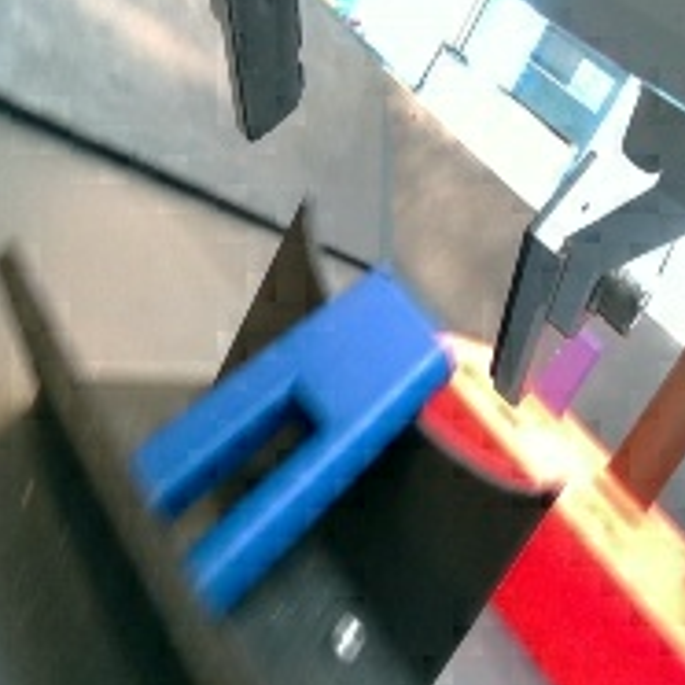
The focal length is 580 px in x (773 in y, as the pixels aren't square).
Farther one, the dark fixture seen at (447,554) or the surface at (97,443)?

The dark fixture seen at (447,554).

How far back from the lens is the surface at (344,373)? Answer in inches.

6.9 inches.

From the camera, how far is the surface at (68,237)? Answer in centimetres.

25.4 centimetres.

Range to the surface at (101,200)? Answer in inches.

11.9 inches.

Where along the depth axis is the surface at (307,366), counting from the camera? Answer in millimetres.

174 millimetres.

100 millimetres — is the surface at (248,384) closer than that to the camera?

No.

